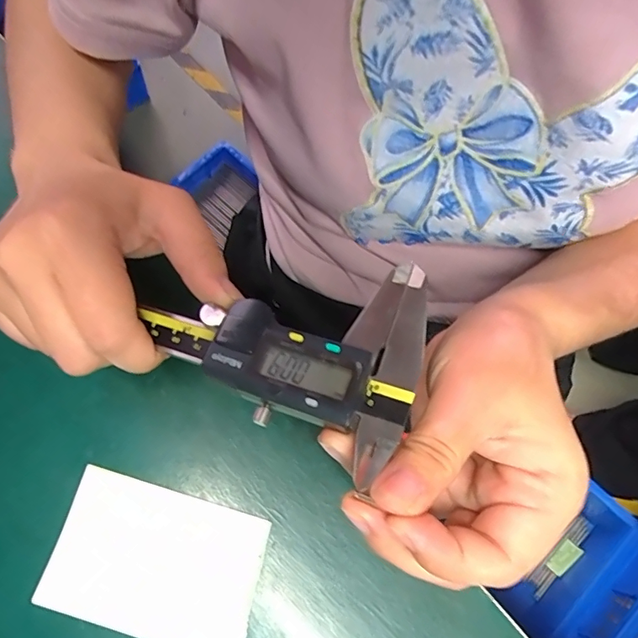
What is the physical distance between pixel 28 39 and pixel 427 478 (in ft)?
1.012

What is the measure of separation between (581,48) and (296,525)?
22.5 centimetres

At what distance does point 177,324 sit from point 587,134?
185 millimetres

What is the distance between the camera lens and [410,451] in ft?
0.536

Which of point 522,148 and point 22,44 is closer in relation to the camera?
point 522,148

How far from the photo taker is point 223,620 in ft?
0.675

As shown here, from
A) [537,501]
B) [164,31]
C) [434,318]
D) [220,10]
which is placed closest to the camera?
[537,501]

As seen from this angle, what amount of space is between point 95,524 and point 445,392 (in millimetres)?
175

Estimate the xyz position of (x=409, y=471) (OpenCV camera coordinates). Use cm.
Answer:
(2.9, 5.1, 15.8)

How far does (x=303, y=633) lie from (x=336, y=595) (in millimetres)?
23

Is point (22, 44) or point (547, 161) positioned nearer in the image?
point (547, 161)

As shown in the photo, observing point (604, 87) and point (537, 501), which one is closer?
point (537, 501)

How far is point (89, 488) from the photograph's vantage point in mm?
222

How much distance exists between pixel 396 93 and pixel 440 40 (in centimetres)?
2.6

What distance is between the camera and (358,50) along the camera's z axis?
211 millimetres

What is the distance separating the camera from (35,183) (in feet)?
0.651

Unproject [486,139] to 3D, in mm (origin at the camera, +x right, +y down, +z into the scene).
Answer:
(75, -80, 239)

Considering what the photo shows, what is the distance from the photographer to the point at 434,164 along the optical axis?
250mm

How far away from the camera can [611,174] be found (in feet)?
0.763

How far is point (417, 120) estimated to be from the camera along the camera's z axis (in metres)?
0.236

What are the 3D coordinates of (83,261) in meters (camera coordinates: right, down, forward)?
(-0.082, -0.020, 0.163)

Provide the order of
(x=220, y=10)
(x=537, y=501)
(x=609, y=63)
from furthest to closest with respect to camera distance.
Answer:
1. (x=220, y=10)
2. (x=609, y=63)
3. (x=537, y=501)

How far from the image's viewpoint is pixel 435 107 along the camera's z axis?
0.230 metres
